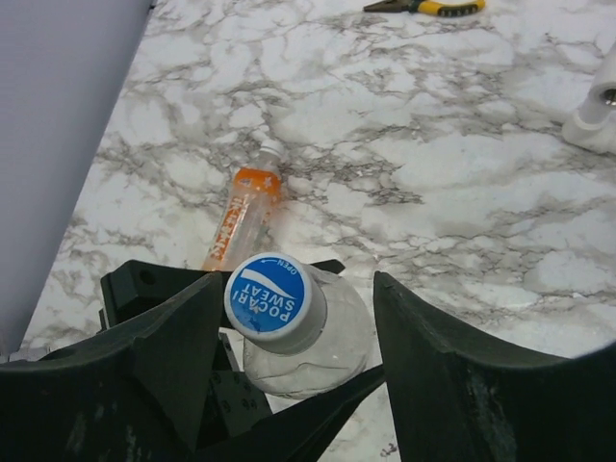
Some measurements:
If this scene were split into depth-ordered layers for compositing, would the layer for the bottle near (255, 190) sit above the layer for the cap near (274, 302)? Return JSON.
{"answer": "no"}

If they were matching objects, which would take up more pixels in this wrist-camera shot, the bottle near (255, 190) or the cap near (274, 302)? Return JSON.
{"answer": "the cap"}

